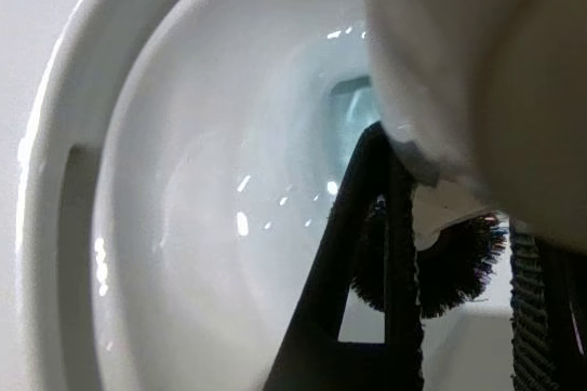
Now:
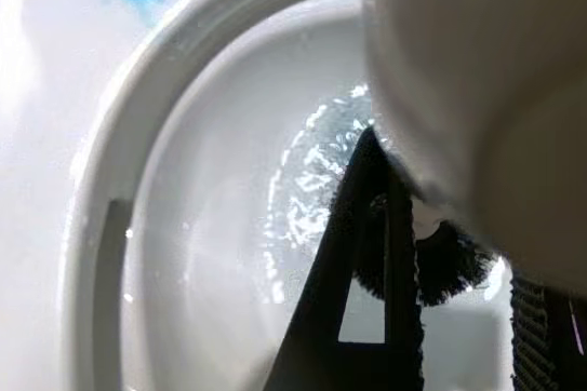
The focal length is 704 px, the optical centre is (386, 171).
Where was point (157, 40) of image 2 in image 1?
out of view
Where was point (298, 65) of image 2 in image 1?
[271, 7]
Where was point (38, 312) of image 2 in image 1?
out of view
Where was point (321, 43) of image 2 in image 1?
out of view
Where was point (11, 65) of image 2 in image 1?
out of view
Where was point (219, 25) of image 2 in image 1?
out of view
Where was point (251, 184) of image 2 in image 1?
[228, 134]
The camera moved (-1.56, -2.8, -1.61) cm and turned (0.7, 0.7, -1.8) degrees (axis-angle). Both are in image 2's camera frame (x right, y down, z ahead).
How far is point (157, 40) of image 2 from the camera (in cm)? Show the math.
Same point in image 1: out of view, so can't triangulate
Estimated depth ~ 32.4 cm
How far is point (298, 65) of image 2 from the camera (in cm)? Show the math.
Same point in image 1: (271, 7)
Lens distortion: small
With the camera's turn undone = (271, 7) rotated by (-0.7, -0.7, 1.8) degrees = (268, 12)
Shift in y = 12 - 65 = -53 px
Pixels from centre = 12 - 171 = -159 px
Depth = (focal length * move down - pixels from centre * move ahead) / shift = (704 * (-2.8) - (-159) * (-1.61)) / (-53) = (-1971.2 - 255.99) / (-53) = -2227.19 / (-53) = 42.0 cm
